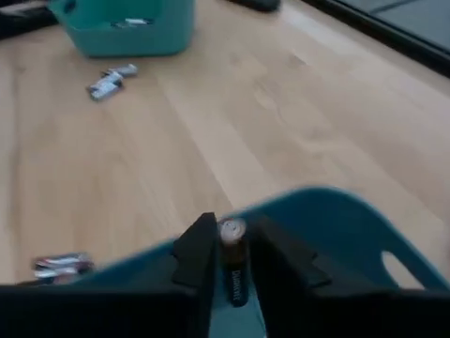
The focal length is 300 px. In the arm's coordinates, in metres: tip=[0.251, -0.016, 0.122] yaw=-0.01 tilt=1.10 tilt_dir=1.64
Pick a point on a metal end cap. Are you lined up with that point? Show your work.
Metal end cap: pixel (231, 228)
Spot straight below the gripper: (253, 324)
Error right in the picture ≈ -0.001 m
Error up in the picture ≈ -0.009 m, ignoring height (the point only appears above the landing spot because of the viewpoint)
Picture right, in the arm's axes = (cos(yaw), sin(yaw)) = (cos(-0.01), sin(-0.01)) = (1.000, -0.010)
Picture up, in the arm's axes = (-sin(yaw), cos(yaw)) = (0.010, 1.000)
Move = error right * picture right + error up * picture up = -0.001 * (1.000, -0.010) + (-0.009) * (0.010, 1.000) = (-0.001, -0.009) m
Target = tip + move = (0.251, -0.016) + (-0.001, -0.009) = (0.250, -0.025) m
Distance to move = sqrt((-0.001)^2 + (-0.009)^2) = 0.009 m
Lined up (within 0.02 m)? 0.009 < 0.02, so yes
